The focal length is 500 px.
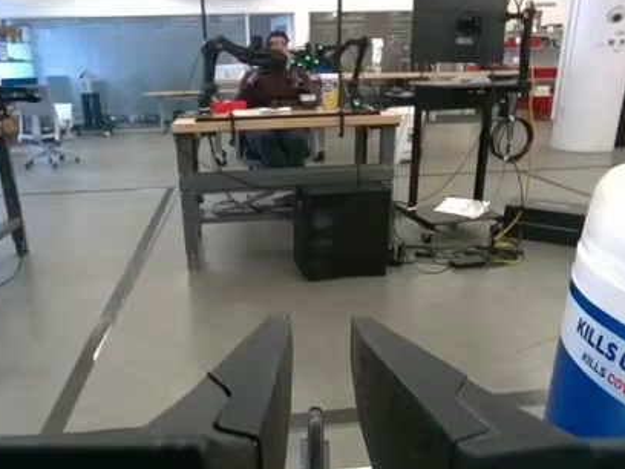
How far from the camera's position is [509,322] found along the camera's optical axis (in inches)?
83.74

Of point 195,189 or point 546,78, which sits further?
point 546,78

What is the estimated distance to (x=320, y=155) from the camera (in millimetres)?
2724

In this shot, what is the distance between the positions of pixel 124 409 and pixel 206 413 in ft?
6.087

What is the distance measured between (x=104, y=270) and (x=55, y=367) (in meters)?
0.943

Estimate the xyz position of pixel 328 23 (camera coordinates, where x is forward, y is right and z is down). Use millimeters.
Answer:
(4830, 145, -2020)

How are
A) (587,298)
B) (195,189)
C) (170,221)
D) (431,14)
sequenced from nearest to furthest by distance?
(587,298), (431,14), (195,189), (170,221)

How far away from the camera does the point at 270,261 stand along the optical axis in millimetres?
2850

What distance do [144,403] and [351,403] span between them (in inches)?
29.01

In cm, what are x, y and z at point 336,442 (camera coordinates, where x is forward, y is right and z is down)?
(151.2, 7.1, 63.8)

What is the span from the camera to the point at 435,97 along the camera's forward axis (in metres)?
2.009

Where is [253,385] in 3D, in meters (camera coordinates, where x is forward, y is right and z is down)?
(0.071, -0.009, 0.022)

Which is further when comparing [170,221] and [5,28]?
[5,28]

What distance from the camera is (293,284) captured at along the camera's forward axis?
101.13 inches

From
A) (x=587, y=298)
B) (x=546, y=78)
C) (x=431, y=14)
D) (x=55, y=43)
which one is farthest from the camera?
(x=55, y=43)

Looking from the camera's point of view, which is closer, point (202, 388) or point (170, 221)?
point (202, 388)

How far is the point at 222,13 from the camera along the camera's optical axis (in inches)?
187.87

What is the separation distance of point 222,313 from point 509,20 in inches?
72.68

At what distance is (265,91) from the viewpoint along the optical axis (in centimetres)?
236.9

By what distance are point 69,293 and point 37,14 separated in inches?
150.98

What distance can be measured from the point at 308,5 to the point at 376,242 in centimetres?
315.1

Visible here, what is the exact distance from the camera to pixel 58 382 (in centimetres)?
185.9

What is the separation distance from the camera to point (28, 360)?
6.564 feet
